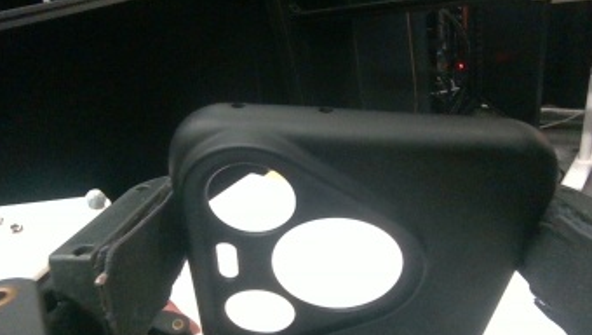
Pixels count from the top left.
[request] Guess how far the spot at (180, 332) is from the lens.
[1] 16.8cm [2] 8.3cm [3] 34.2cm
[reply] 1
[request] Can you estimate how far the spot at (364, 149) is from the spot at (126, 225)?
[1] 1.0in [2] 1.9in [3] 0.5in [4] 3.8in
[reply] 2
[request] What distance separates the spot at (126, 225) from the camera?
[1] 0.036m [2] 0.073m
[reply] 2
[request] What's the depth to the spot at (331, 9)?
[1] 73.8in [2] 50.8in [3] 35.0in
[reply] 2
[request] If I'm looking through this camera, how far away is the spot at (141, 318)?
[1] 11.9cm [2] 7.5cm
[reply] 2
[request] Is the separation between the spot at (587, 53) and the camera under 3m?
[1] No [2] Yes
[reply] 2
